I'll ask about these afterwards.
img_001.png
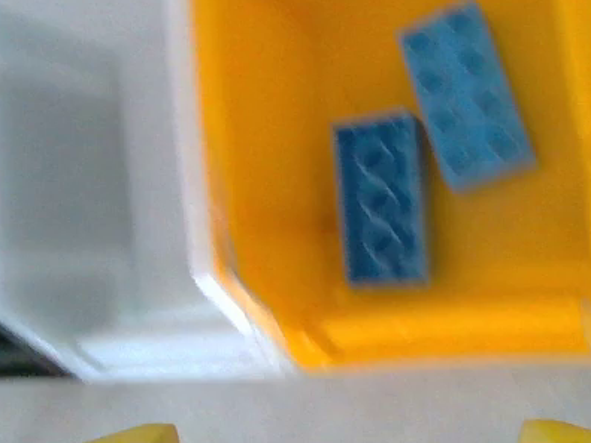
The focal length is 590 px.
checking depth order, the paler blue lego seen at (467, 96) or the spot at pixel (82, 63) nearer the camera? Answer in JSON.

{"answer": "paler blue lego seen at (467, 96)"}

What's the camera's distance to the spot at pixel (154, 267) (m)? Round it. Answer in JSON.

{"answer_m": 0.30}

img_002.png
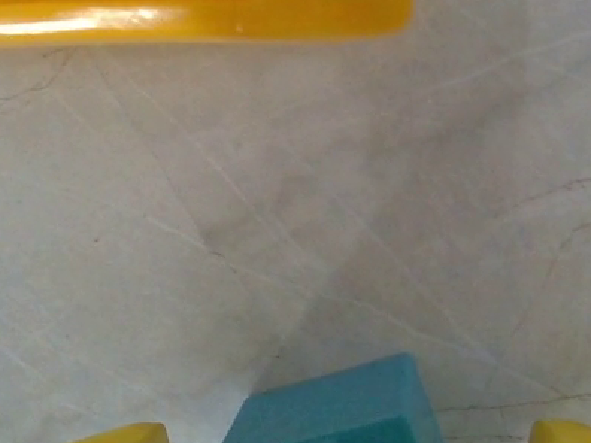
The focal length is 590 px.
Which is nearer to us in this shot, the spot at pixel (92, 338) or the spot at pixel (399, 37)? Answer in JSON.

{"answer": "spot at pixel (399, 37)"}

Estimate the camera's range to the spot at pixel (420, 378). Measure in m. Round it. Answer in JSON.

{"answer_m": 0.10}

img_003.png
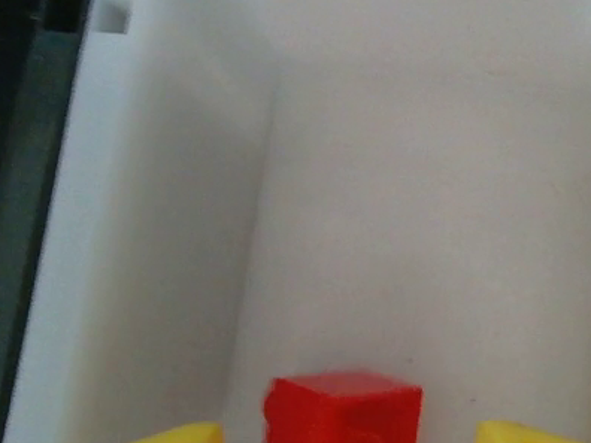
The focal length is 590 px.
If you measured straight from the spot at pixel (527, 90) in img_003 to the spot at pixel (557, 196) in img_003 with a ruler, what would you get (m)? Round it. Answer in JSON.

{"answer_m": 0.03}

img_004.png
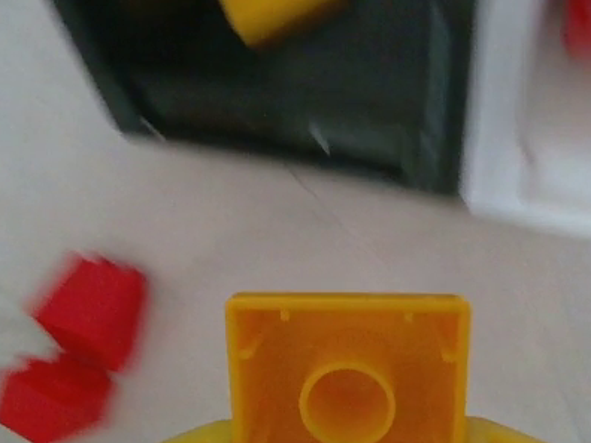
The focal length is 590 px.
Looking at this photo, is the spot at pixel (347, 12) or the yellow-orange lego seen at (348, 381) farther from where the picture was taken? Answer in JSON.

{"answer": "spot at pixel (347, 12)"}

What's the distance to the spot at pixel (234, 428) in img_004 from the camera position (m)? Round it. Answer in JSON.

{"answer_m": 0.08}

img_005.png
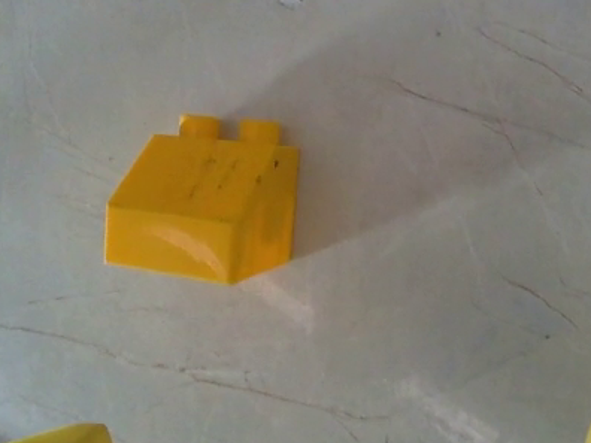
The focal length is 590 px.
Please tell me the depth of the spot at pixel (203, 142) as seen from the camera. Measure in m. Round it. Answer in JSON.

{"answer_m": 0.13}

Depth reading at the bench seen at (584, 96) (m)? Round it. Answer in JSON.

{"answer_m": 0.12}

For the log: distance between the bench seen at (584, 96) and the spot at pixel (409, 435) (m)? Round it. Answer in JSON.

{"answer_m": 0.09}

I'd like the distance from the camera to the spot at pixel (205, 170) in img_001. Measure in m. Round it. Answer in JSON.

{"answer_m": 0.19}

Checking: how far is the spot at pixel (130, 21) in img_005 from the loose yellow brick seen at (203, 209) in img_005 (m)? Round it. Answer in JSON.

{"answer_m": 0.07}

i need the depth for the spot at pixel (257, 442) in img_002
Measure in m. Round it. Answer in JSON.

{"answer_m": 0.09}

